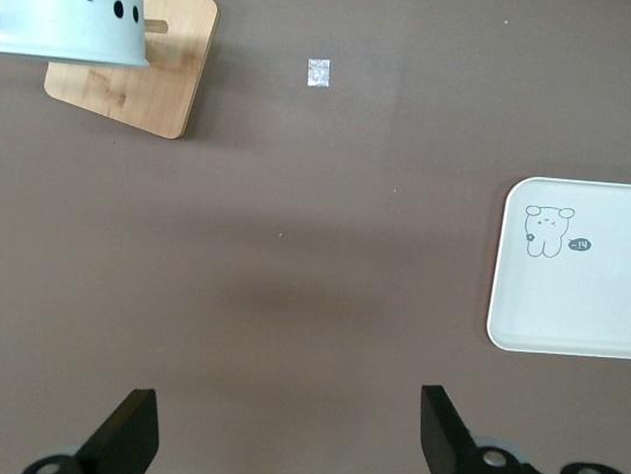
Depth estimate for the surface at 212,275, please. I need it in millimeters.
556 millimeters.

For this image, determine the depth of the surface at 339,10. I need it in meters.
0.492 meters.

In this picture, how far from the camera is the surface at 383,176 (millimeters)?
529 millimeters.

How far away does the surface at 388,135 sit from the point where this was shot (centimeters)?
52.0 centimeters.

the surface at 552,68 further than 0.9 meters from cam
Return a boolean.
False

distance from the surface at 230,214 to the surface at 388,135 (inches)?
8.2 inches.

